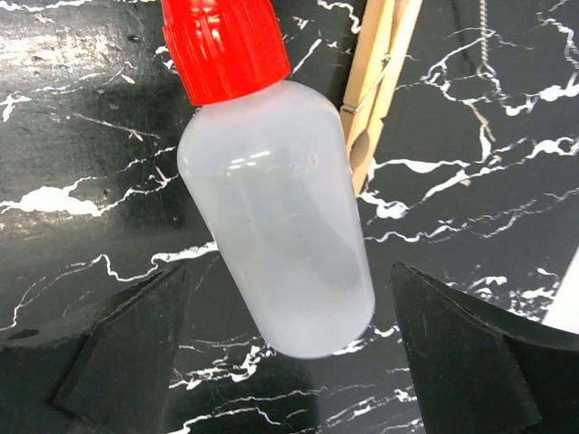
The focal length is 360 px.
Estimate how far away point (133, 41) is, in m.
0.125
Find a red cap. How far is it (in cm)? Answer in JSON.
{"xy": [226, 47], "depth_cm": 9.5}
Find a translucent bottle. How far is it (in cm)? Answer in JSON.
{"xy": [262, 160], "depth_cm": 10.9}
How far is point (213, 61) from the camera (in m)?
0.097
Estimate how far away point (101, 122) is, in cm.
13.4
